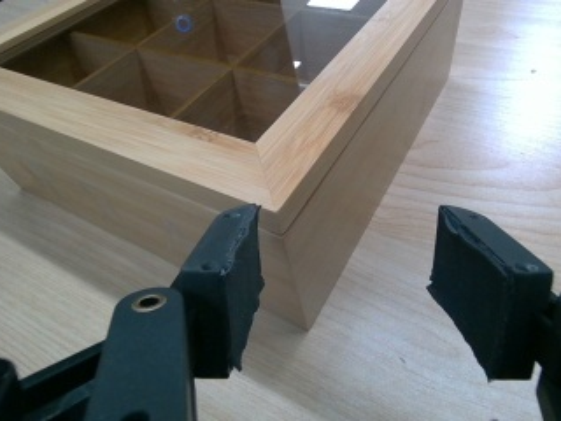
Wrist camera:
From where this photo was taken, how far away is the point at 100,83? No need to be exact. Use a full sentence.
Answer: From where the picture was taken, the point at 100,83 is about 215mm away.
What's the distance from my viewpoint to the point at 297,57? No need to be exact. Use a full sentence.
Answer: The camera is separated from the point at 297,57 by 236mm.
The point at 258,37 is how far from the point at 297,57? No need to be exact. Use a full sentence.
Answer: The vector from the point at 297,57 to the point at 258,37 has a length of 40mm.
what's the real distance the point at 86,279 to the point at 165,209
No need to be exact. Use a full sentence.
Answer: The 3D distance between the point at 86,279 and the point at 165,209 comes to 94mm.
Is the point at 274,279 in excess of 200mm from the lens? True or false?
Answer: false
